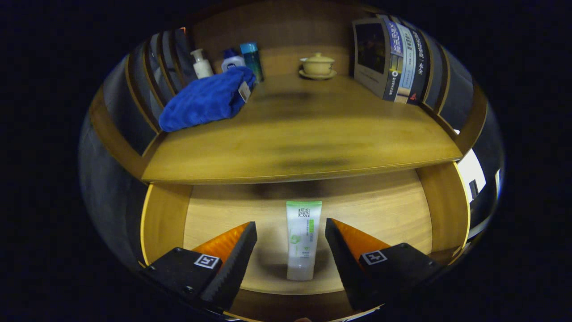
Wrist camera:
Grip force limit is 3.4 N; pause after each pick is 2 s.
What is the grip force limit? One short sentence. The grip force limit is 3.4 N.
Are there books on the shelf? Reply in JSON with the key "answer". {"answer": "yes"}
Is the point at 373,250 located more distant from the camera compared to the point at 290,141? True or false? False.
What depth does the camera see the towel located at 205,101 at, in millimeters? No need to be exact. 203 mm.
between the point at 399,191 and the point at 328,133 which is further from camera The point at 399,191.
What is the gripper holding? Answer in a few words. Nothing
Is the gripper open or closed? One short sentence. The gripper is open.
Is the point at 339,184 nearer to the point the photo was taken from than the spot located at 294,134? True or false? False.
